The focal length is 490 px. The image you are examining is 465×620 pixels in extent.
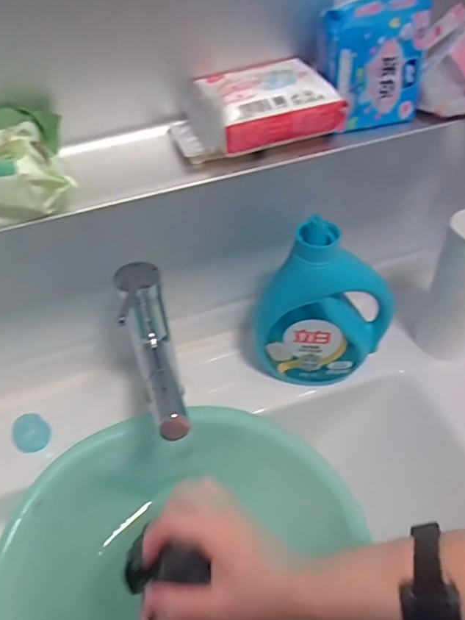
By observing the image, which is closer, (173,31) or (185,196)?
(173,31)

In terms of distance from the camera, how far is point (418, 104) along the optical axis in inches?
17.22

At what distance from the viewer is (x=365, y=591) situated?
0.331 metres

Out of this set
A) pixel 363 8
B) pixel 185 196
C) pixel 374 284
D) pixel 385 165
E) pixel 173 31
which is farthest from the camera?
pixel 185 196

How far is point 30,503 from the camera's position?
0.514 meters

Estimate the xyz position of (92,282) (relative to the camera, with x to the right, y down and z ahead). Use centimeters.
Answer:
(-17.0, -3.3, 59.2)

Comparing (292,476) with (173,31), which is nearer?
(173,31)

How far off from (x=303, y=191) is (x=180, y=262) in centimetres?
20.3

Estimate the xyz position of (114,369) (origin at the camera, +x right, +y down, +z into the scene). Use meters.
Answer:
(-0.150, 0.076, 0.611)

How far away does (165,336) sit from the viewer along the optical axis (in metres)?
0.532

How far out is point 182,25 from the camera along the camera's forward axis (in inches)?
17.12

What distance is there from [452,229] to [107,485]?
0.482 meters

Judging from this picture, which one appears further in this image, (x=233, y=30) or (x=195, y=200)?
(x=195, y=200)

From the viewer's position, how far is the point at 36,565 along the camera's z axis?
19.59 inches

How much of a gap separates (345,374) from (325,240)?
0.199 meters

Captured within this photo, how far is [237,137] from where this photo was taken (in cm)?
37.8

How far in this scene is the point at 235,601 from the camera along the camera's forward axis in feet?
1.109

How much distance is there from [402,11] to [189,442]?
466mm

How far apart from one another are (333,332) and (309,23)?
0.297 m

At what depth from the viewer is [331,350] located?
1.907 feet

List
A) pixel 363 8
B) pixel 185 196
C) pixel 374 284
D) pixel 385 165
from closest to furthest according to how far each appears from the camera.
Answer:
1. pixel 363 8
2. pixel 374 284
3. pixel 385 165
4. pixel 185 196

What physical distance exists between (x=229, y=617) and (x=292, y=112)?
1.223 feet

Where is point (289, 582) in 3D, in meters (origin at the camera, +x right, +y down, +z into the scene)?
(0.041, 0.193, 0.339)
